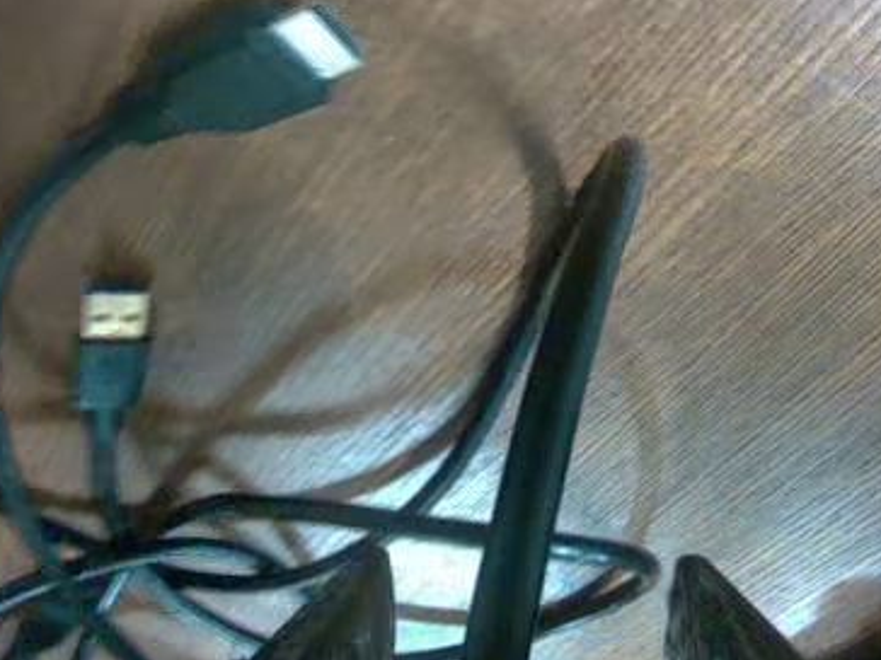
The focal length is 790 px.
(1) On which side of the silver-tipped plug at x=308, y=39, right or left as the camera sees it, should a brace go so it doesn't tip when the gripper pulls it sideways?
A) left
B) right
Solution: B) right
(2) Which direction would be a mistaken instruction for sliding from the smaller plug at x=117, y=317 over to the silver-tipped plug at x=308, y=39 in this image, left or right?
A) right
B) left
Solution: B) left
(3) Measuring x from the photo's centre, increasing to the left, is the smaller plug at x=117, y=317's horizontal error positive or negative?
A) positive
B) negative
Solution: A) positive
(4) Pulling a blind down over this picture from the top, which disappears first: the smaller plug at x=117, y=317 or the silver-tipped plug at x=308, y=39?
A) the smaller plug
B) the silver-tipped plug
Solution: B) the silver-tipped plug
